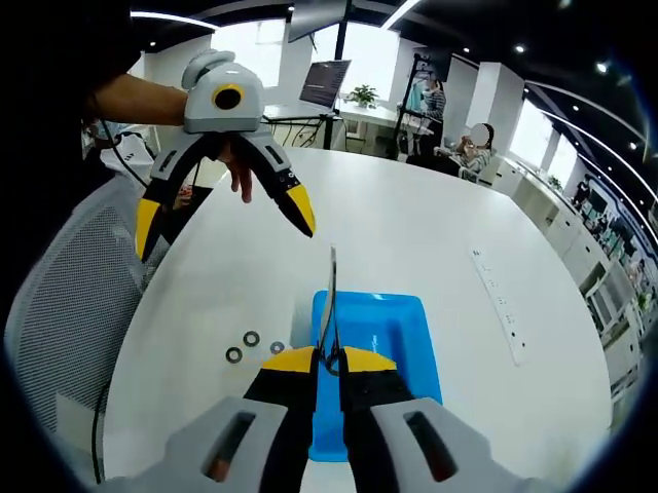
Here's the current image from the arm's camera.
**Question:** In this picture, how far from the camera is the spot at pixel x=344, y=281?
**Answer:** 30.4 centimeters

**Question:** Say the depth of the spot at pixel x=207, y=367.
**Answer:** 18.6 centimeters

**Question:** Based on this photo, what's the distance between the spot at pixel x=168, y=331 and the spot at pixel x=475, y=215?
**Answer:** 74.2 centimeters

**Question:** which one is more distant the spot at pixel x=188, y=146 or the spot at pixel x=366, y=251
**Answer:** the spot at pixel x=366, y=251

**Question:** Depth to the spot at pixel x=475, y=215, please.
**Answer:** 53.4 centimeters

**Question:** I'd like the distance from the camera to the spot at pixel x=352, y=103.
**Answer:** 260.2 centimeters

